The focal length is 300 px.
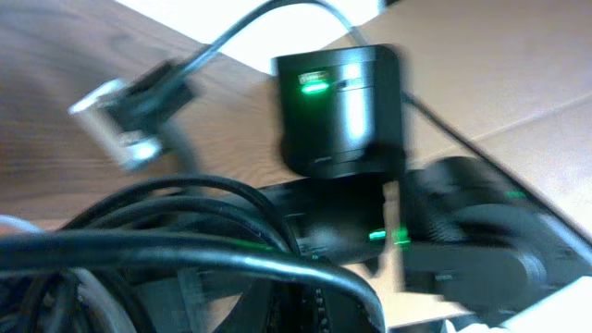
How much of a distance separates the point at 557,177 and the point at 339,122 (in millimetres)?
766

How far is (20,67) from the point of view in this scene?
0.305 m

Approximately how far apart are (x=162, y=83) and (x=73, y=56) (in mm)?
325

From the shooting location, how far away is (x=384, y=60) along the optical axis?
136mm

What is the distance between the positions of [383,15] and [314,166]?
0.793 metres

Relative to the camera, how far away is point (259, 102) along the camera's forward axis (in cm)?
80.5

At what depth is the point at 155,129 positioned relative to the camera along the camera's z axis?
0.450ft

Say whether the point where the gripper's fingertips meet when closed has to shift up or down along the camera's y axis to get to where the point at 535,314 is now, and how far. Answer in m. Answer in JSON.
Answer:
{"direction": "down", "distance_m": 0.041}

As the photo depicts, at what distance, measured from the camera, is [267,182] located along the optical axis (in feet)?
2.244

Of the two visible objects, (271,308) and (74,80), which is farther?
(74,80)

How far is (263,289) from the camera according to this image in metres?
0.070

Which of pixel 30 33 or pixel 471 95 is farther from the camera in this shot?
pixel 471 95

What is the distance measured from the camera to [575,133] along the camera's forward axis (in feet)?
2.119

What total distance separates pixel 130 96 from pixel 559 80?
0.841 metres

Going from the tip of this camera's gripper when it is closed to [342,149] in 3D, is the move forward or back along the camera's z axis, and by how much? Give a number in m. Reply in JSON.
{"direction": "forward", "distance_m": 0.054}

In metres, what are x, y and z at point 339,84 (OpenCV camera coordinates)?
(0.019, -0.038, 0.138)

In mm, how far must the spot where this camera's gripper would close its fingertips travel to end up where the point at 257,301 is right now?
31

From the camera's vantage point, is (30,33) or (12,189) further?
(30,33)

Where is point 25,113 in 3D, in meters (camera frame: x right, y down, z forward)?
(-0.269, -0.053, 0.293)

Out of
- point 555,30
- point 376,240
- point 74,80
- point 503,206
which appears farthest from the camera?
point 555,30

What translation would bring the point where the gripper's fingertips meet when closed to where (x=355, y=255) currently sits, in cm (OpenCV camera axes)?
(3.4, 1.7, 7.5)

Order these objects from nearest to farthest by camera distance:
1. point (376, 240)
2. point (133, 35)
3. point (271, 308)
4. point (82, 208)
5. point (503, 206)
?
point (271, 308)
point (503, 206)
point (376, 240)
point (82, 208)
point (133, 35)

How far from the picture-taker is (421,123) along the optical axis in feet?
2.545

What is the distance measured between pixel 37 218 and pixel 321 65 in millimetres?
298

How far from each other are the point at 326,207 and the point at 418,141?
69.0cm

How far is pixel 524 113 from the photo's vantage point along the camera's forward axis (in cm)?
68.1

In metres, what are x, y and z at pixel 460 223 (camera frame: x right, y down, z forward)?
(0.074, 0.026, 0.136)
